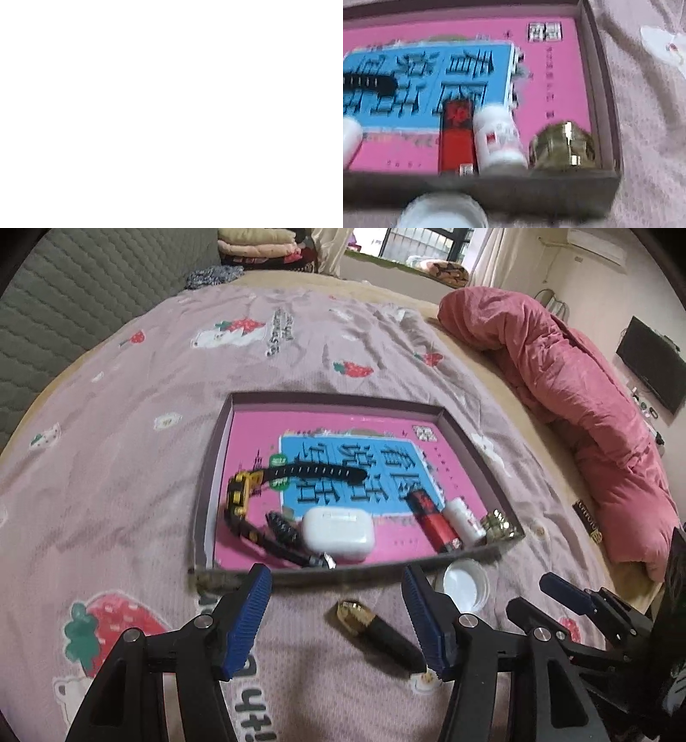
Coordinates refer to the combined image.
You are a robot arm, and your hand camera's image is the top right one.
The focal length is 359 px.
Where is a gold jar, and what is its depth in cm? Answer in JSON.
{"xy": [563, 145], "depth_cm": 17.9}
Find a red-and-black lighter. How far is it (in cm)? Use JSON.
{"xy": [456, 134], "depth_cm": 22.6}
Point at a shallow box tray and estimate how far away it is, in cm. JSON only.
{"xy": [607, 90], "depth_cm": 21.9}
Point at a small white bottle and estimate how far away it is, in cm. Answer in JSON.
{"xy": [499, 139], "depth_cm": 19.6}
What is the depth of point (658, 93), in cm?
25.2
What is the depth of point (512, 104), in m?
0.256
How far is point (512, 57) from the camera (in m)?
0.296
